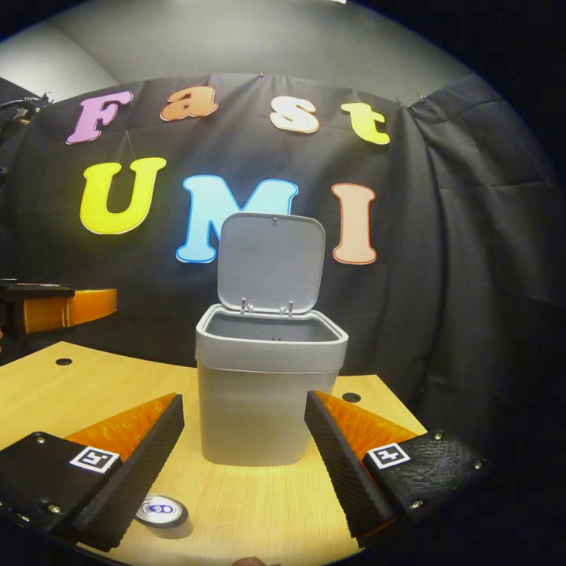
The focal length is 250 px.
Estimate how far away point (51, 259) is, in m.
0.64
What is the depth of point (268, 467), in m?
0.32
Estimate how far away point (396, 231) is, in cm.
71.4
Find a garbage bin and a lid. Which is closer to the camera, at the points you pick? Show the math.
Garbage bin: at (270, 344), depth ≈ 27.2 cm
Lid: at (270, 258), depth ≈ 44.7 cm
Depths: 27.2 < 44.7
Closer to the camera: garbage bin
